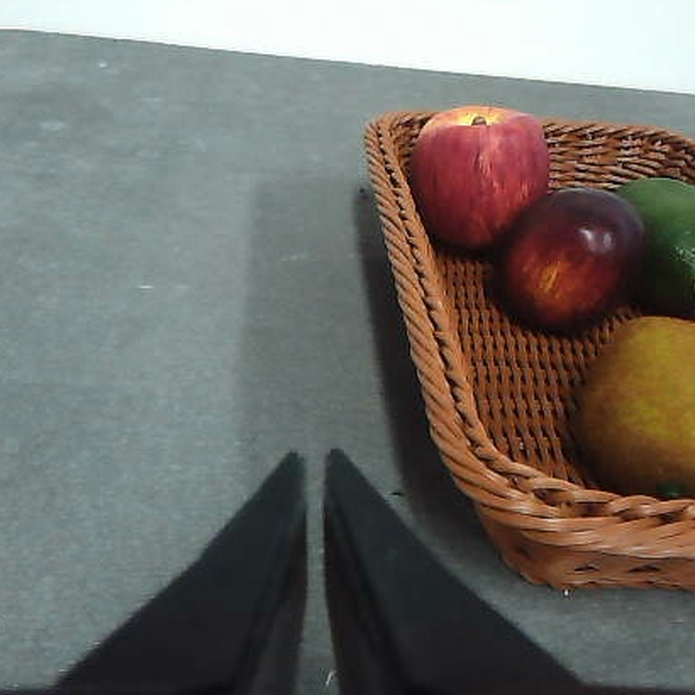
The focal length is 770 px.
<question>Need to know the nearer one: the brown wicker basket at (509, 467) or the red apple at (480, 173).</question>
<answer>brown wicker basket</answer>
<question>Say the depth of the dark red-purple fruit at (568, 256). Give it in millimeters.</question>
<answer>324</answer>
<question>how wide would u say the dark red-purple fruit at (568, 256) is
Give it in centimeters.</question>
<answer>5.7</answer>
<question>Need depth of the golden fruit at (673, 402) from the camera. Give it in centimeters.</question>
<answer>25.1</answer>
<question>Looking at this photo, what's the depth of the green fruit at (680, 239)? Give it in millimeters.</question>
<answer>346</answer>
